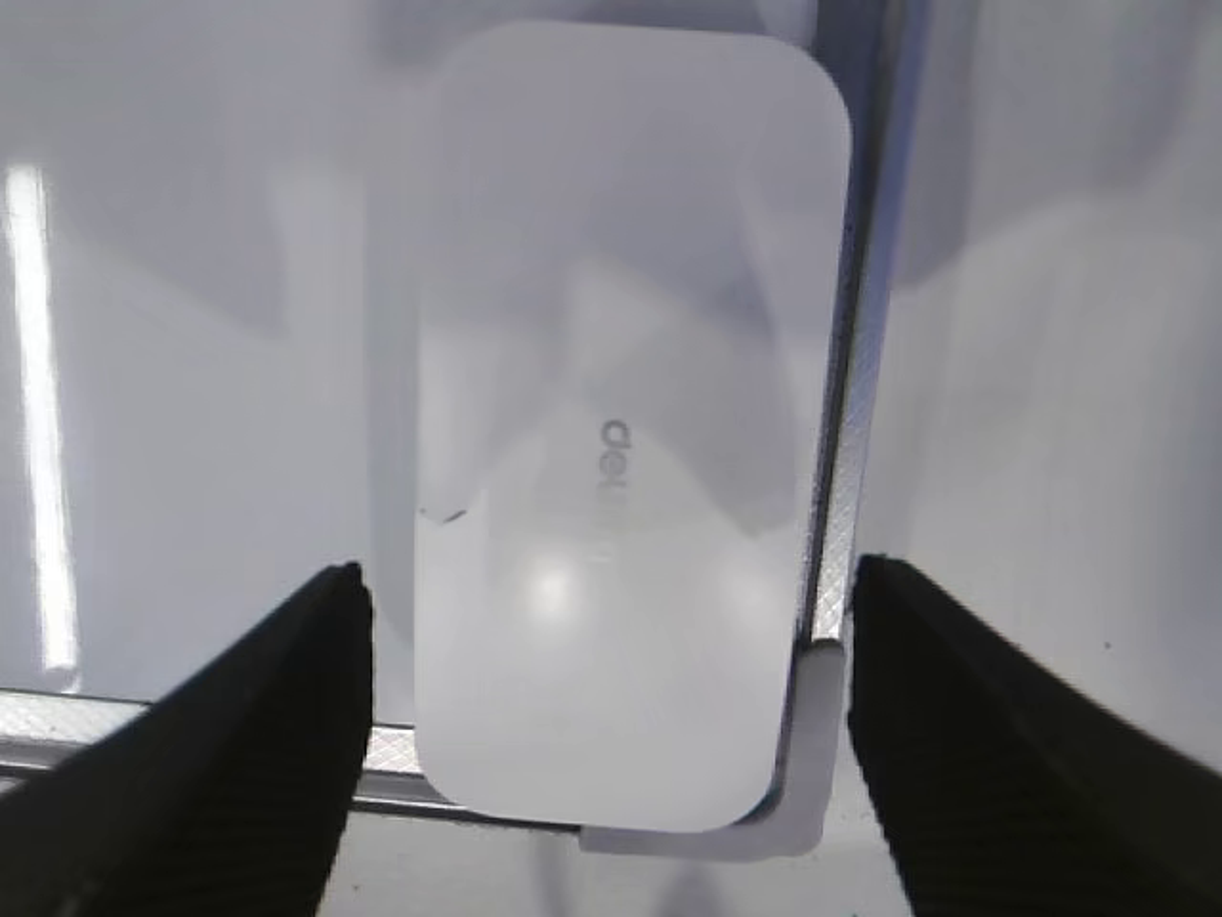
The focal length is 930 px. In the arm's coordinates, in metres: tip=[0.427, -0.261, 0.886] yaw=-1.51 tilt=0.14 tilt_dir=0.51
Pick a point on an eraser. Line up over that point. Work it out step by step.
Eraser: pixel (621, 440)
Spot straight below the gripper: (613, 533)
Gap right in the picture ~ 0.001 m
Gap up in the picture ~ 0.015 m
Picture right, in the arm's axes = (cos(yaw), sin(yaw)) = (cos(-1.51), sin(-1.51)) = (0.061, -0.998)
Picture up, in the arm's axes = (-sin(yaw), cos(yaw)) = (0.998, 0.061)
Move = gap right * picture right + gap up * picture up = 0.001 * (0.061, -0.998) + 0.015 * (0.998, 0.061) = (0.015, 0.000) m
New position = tip + move = (0.427, -0.261) + (0.015, 0.000) = (0.442, -0.261) m
Distance to move = sqrt(0.015**2 + 0.000**2) = 0.015 m
Lined up before the move (within 0.02 m)? 0.015 < 0.02, so yes
